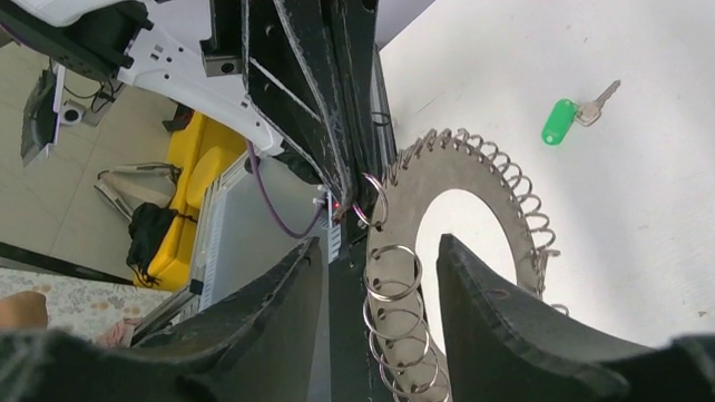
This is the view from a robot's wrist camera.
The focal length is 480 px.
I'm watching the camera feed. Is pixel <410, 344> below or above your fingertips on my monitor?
Below

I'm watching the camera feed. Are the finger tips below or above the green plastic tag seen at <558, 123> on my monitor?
Below

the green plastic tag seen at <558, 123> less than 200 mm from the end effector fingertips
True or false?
False

